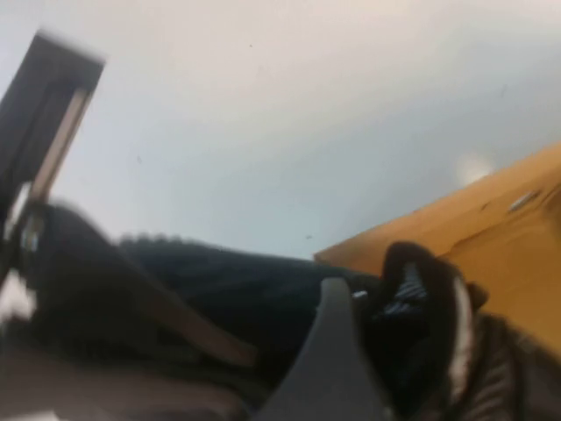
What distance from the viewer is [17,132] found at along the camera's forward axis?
0.14 metres

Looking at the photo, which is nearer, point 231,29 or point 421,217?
point 421,217

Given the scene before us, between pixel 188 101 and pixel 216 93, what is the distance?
0.088 ft

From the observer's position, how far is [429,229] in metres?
0.32

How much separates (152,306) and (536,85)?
46.2 centimetres

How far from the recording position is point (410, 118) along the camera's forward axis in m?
0.48

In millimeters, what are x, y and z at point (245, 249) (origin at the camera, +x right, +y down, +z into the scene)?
(-23, 28, 440)

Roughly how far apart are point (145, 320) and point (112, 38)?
0.47m

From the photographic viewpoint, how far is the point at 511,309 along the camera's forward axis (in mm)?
411

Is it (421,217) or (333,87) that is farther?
(333,87)

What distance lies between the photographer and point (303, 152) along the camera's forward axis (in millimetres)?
473

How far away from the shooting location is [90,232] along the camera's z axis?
132 millimetres

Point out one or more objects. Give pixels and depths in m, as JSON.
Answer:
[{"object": "box wall", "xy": [491, 220], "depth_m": 0.404}]

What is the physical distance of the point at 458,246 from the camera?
0.42m

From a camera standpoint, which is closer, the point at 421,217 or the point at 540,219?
the point at 421,217

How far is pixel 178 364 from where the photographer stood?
0.456 feet

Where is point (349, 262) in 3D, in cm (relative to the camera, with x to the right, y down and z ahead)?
(4.5, 2.7, 31.2)

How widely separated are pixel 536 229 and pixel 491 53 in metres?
0.18
